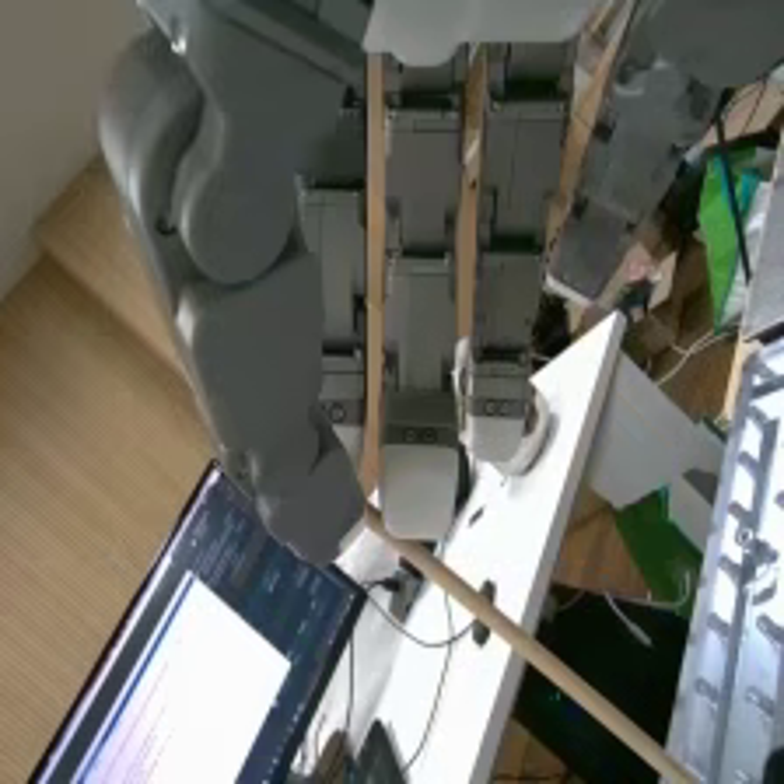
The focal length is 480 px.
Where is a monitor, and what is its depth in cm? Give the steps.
Position in the image: (218, 666)
Opposite edges: (123, 622), (305, 727)
Apparent size = sqrt((305 - 123)**2 + (727 - 622)**2) = 210 px
Physical size ~ 31.9 cm
Distance from the camera = focal length * physical size / apparent size = 480 * 31.9 / 210 = 72.9 cm
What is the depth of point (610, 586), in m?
1.511
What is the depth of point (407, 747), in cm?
60.2
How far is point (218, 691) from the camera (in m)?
0.754
